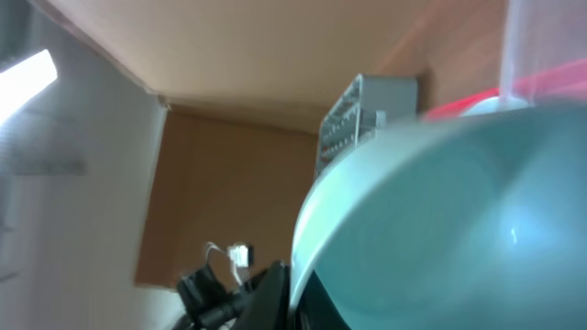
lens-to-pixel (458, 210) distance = 13.2 centimeters
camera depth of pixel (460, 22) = 41.7 centimeters
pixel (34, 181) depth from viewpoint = 206.8 centimeters
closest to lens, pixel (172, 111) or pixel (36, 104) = pixel (172, 111)
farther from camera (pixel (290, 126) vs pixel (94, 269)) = pixel (94, 269)
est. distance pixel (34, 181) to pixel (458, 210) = 269.6 centimeters
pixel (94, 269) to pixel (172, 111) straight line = 187.5 centimeters
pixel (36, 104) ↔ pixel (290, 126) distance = 200.6 centimeters
